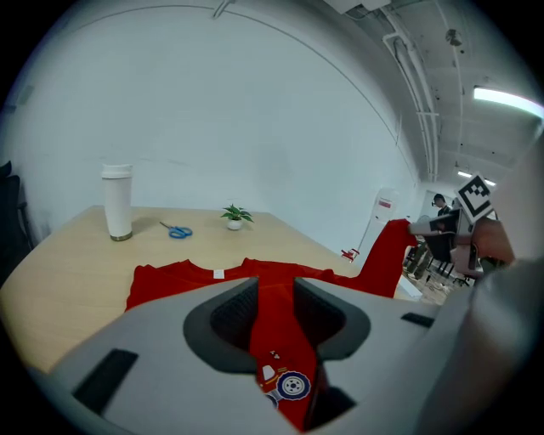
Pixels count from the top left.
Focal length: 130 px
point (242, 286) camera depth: 9.0 centimeters.
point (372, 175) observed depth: 132.6 centimeters.
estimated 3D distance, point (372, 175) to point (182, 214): 189.4 centimeters.
